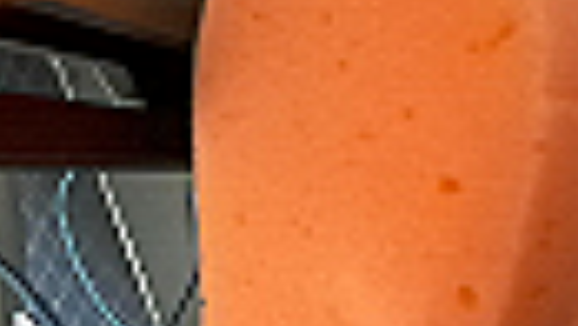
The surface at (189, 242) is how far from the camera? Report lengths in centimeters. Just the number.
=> 49.0
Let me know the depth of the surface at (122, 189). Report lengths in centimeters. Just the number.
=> 52.1
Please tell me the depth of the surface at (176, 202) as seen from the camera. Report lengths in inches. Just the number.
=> 19.5
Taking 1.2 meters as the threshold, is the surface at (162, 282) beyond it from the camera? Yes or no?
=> no
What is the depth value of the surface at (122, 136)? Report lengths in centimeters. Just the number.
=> 17.8
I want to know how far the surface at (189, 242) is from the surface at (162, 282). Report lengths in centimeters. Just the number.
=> 4.9
